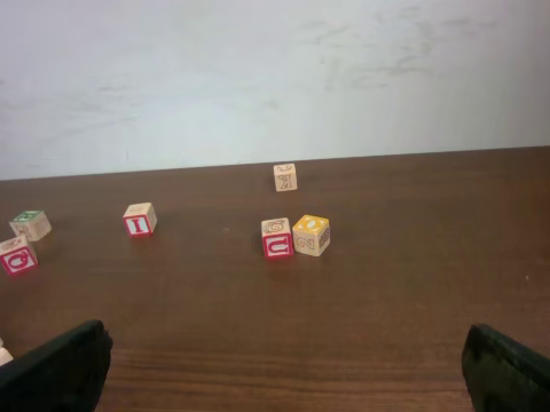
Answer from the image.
Operator: Where is the wooden block seen at <312, 229> left-right relative to the gripper fingers, and how far? (in mm) Count right as positive.
Robot: +27
Operator: How far in front of the tool tip does the wooden block seen at <312, 229> sit along the gripper's axis, ignoring sideways offset? (in mm)
Robot: 273
